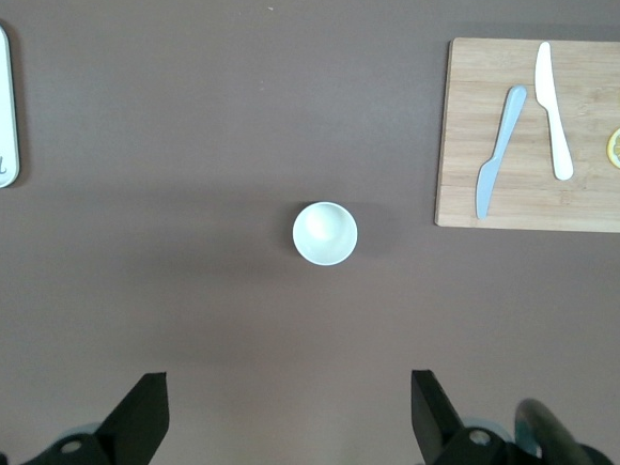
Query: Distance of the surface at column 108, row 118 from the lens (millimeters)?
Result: about 552 mm
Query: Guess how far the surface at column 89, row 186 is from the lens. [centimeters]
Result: about 57.1 cm
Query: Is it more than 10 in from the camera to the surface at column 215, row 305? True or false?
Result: true
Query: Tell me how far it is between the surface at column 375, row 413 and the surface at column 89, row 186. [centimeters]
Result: about 52.8 cm
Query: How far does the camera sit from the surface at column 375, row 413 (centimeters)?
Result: about 62.5 cm
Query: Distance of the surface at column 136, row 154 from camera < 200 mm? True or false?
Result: false
